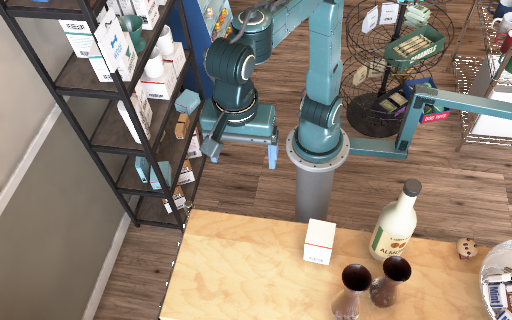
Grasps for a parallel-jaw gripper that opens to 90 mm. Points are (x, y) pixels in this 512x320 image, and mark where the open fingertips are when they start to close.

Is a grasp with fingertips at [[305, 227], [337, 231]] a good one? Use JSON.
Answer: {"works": true}

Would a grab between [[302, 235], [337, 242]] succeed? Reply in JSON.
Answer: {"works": true}

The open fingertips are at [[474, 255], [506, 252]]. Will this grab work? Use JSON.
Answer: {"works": false, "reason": "finger_hits_object"}

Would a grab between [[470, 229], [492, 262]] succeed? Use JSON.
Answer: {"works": false, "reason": "misses"}

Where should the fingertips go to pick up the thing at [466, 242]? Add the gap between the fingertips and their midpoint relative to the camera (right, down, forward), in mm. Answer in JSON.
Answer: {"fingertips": [[452, 240], [479, 260]], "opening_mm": 70, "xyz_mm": [490, 211, 990]}

